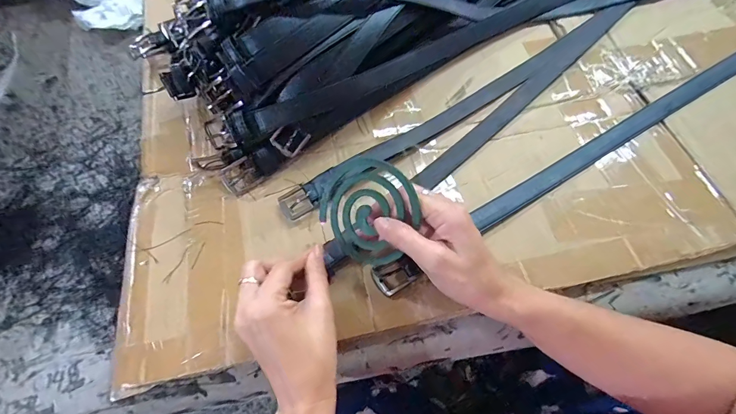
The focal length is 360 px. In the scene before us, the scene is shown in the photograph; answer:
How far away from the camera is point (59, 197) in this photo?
15.66 inches

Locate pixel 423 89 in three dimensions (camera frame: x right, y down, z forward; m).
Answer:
(0.069, -0.147, 0.446)

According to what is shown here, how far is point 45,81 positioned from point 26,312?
0.958 ft

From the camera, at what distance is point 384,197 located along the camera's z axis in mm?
298

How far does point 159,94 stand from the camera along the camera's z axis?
430 mm

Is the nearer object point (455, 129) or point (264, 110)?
point (264, 110)

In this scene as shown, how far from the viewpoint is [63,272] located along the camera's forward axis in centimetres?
36.3

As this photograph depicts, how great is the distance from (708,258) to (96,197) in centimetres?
63.0

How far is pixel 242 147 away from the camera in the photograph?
0.371 meters

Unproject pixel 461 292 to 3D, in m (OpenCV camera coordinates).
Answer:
(0.071, 0.066, 0.273)

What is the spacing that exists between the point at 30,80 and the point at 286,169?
0.358 metres

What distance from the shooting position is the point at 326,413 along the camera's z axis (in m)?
0.256

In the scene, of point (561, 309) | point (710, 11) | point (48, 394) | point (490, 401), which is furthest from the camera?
point (710, 11)

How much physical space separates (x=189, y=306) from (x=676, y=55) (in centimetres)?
63.9

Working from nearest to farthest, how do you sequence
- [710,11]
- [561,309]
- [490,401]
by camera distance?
[561,309]
[490,401]
[710,11]

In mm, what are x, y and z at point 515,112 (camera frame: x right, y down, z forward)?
(178, -114, 432)

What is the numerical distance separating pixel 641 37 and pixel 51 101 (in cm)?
75.7

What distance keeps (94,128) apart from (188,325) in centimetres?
28.5

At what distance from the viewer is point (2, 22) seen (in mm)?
487

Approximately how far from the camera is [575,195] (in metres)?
0.369

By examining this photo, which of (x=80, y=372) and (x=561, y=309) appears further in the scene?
(x=80, y=372)

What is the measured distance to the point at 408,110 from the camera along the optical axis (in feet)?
1.418
